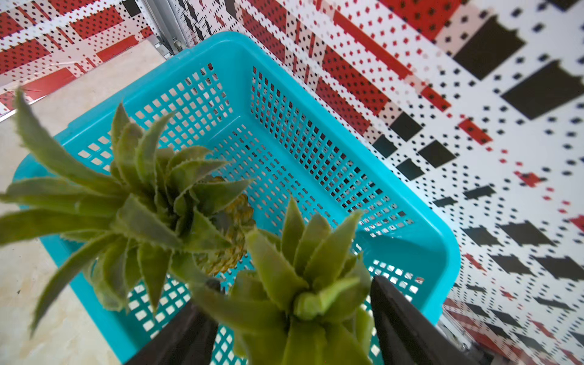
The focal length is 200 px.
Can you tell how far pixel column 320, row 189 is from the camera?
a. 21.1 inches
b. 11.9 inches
b

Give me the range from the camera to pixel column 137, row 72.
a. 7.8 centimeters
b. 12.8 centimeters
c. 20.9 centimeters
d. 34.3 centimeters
d

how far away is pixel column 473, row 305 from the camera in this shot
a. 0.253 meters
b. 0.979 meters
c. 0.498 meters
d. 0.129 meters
a

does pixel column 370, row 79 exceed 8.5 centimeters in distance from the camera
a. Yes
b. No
a

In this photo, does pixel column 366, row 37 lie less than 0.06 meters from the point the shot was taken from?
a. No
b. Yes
a

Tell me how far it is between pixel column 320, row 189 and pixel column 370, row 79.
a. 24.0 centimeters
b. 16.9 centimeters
b

